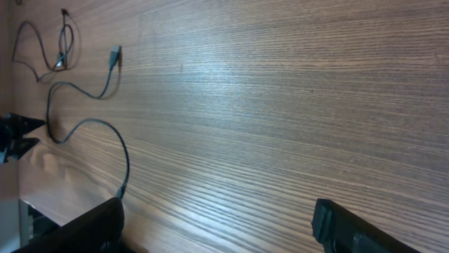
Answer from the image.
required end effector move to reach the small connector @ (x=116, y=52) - Left by 20.7 cm, up by 1.9 cm and forward by 38.0 cm.
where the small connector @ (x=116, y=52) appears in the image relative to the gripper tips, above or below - Above.
